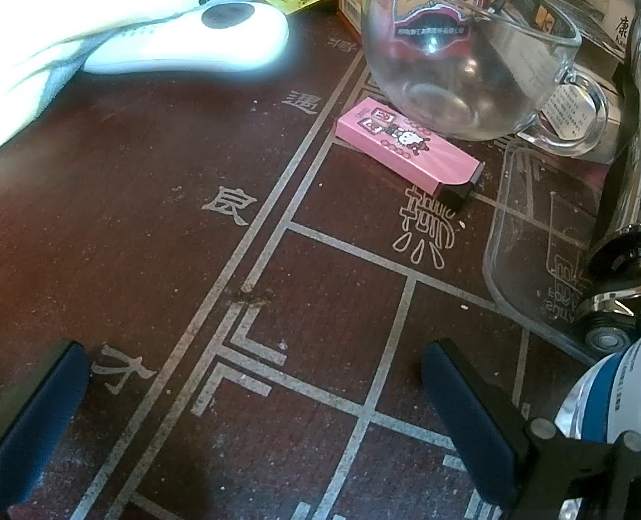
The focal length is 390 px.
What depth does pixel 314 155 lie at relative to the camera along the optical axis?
0.154 m

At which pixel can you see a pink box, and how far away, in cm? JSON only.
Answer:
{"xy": [408, 152], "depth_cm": 15.2}

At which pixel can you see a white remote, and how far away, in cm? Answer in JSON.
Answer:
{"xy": [187, 42], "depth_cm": 15.6}

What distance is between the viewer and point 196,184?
0.138 metres

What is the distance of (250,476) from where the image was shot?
0.292ft

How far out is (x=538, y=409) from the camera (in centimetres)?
10.9

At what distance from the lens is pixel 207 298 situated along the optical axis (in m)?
0.115

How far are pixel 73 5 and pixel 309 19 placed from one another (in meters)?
0.154

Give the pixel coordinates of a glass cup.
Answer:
(465,67)

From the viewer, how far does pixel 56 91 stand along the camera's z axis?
6.04 inches

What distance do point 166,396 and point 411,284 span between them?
0.084m

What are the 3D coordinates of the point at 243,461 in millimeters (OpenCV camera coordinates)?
(-18, 53, 91)

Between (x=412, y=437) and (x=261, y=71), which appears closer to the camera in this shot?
(x=412, y=437)

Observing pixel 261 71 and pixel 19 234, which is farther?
pixel 261 71

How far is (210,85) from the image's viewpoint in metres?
0.172

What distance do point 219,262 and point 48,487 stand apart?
3.51 inches

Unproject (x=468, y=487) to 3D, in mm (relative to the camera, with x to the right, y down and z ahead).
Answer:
(46, 65, 94)

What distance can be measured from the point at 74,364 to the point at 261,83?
0.501 ft

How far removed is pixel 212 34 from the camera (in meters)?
0.157

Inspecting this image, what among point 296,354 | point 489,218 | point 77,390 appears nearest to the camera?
point 77,390
